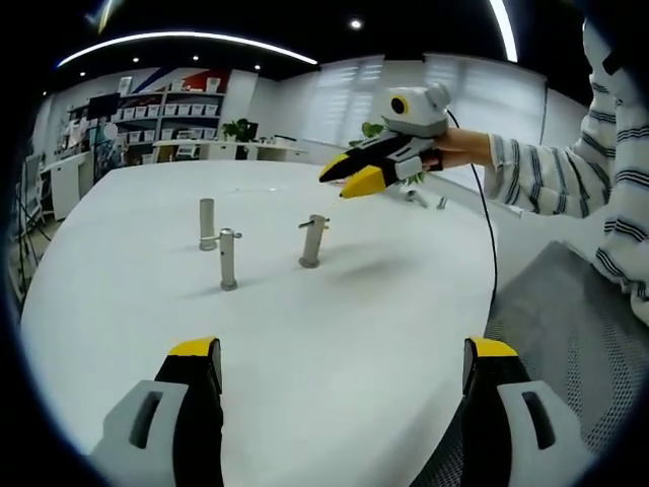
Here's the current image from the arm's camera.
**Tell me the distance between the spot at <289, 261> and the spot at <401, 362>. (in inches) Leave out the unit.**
7

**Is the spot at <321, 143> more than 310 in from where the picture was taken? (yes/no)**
no

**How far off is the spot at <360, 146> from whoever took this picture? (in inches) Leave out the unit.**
10

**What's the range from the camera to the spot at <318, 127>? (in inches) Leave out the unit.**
141

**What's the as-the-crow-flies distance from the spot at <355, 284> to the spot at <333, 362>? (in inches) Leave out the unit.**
5

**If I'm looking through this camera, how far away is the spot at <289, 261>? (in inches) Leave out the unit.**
11

